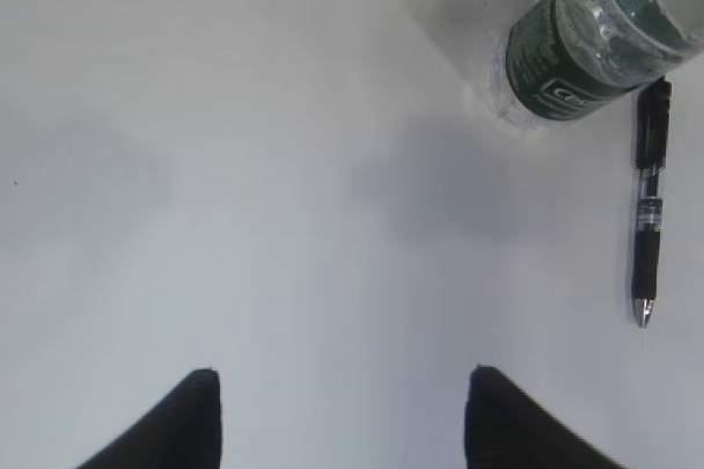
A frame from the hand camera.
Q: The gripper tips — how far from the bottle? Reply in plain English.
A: Right now, the bottle is 19.6 cm from the gripper tips.
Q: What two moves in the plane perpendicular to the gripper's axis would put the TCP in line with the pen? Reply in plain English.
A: Lining the jaws up with the pen requires a translation of 17.7 cm to the right and 3.8 cm up.
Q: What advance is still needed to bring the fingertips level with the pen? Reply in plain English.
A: The approach depth from the fingertips to the pen is about 23.5 cm.
